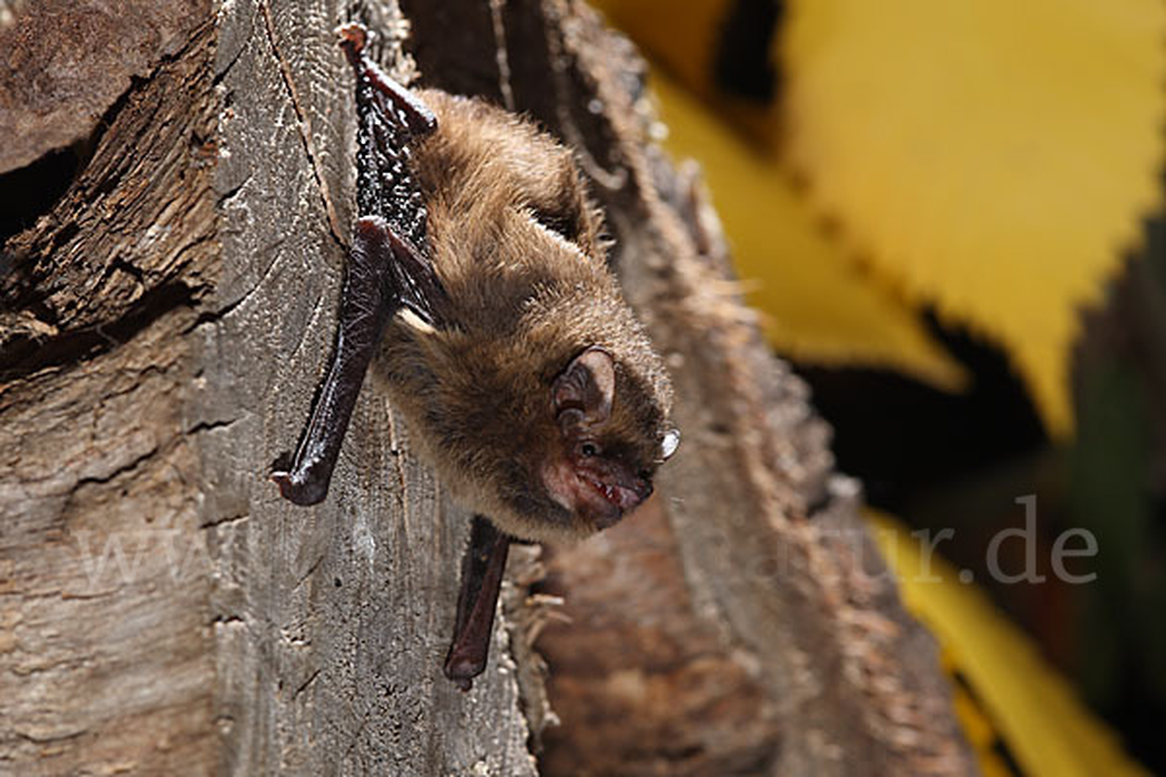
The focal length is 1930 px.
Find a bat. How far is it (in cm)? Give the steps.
Pixel: (488, 333)
Endpoints: (354, 24), (482, 665)
Apparent size = √((482 - 354)² + (665 - 24)²) = 654 px
True size ≈ 6.3 cm
Depth = focal length · true size / apparent size = 1930 · 6.3 / 654 = 18.6 cm
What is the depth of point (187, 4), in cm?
17.0
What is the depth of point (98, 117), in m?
0.176
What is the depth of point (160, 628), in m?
0.171
